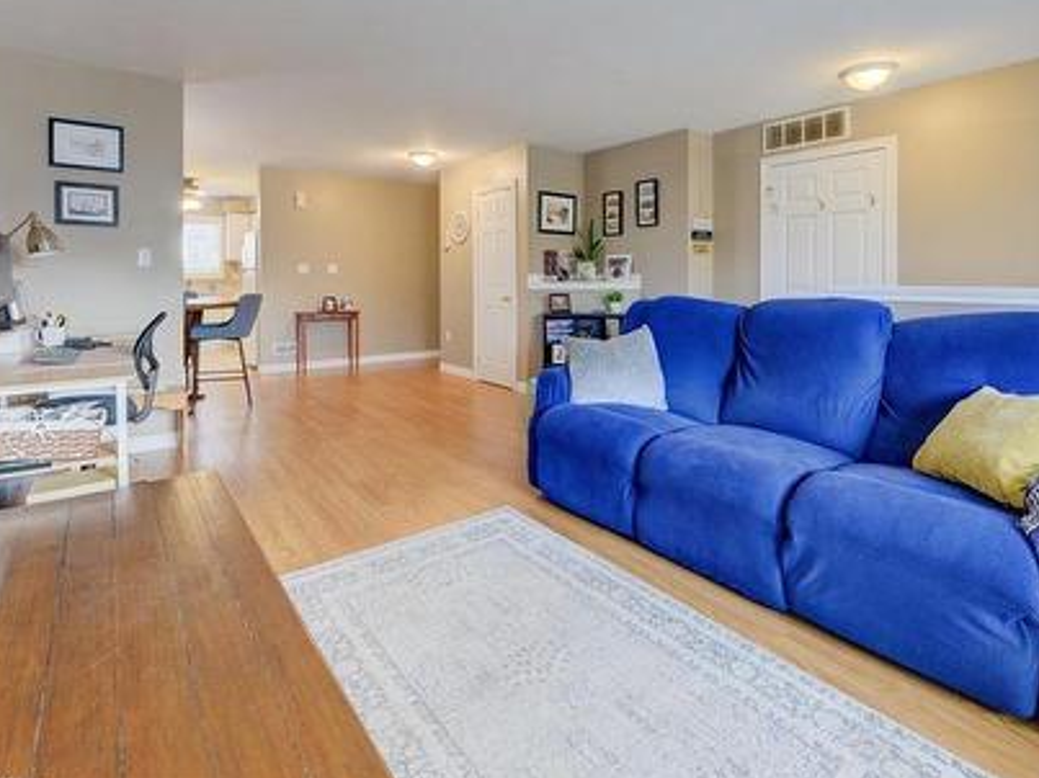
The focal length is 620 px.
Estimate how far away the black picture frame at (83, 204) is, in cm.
361.7
